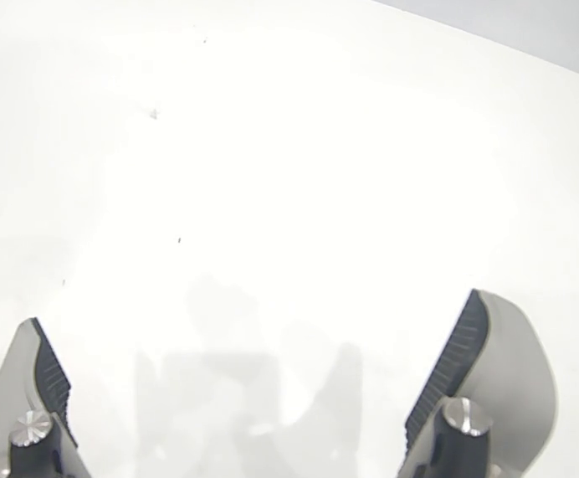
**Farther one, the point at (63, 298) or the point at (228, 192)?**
The farther one is the point at (228, 192).

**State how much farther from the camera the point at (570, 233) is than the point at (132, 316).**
4.8 cm behind.

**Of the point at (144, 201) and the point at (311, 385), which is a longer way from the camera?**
The point at (144, 201), I'd say.

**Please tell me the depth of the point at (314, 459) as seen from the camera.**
Approximately 20.2 cm.

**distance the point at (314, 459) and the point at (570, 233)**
roughly 21.4 cm

